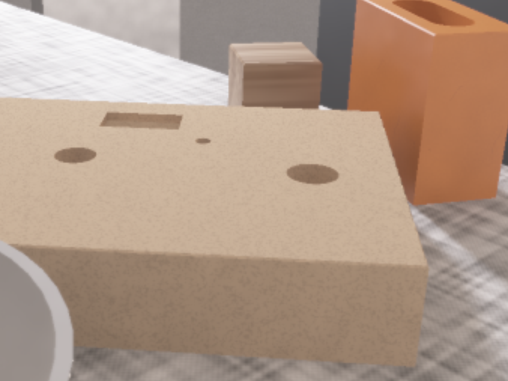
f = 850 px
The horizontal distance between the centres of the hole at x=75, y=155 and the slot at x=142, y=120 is 37 millimeters.
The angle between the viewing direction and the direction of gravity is 66 degrees.
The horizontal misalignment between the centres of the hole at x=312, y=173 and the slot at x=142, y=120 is 69 millimeters.
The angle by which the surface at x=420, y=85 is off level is 89 degrees.
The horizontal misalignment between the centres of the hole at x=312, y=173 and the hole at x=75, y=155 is 72 millimeters.
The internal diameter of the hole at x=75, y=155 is 13 millimeters.
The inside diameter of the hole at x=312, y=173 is 15 millimeters.
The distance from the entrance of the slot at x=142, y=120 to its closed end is 3 millimeters.
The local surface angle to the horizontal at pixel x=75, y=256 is 87 degrees.
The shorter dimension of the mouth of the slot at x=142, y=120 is 15 millimeters.
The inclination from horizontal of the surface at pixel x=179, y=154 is 0 degrees.
